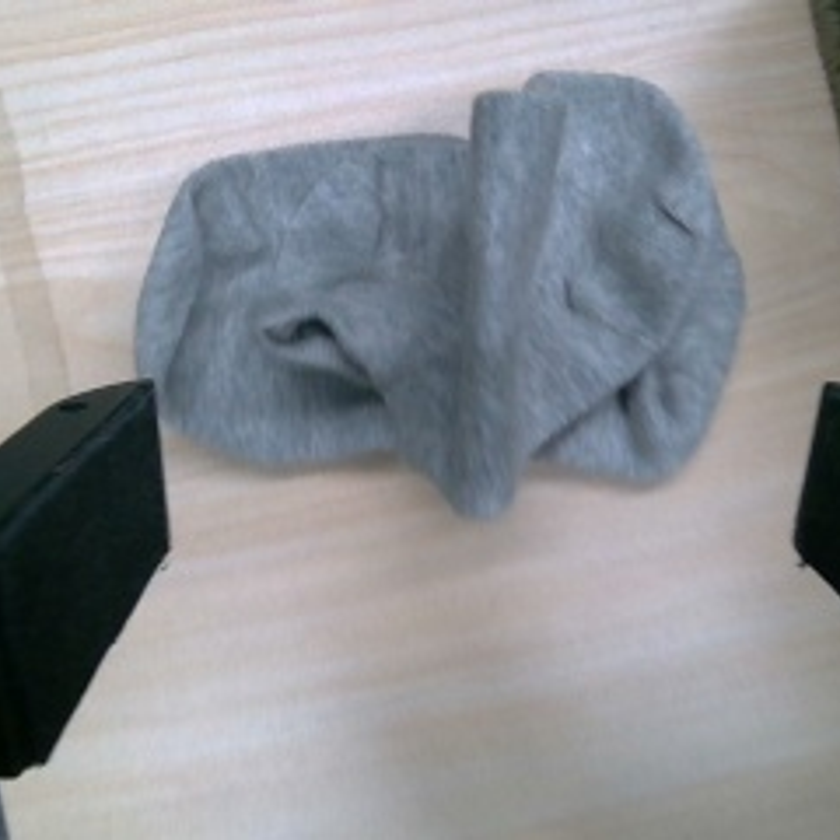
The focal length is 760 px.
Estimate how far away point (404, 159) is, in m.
0.181
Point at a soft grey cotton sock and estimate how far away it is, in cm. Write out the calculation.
Position in the image: (551, 253)
Endpoints: (391, 140), (491, 512)
Size in pixels = sqrt((491 - 391)^2 + (512 - 140)^2) = 385 px
Real size: about 9.1 cm
Depth = focal length * real size / size in pixels = 760 * 9.1 / 385 = 18.0 cm
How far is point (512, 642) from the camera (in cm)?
18.9
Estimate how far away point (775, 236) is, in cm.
19.5
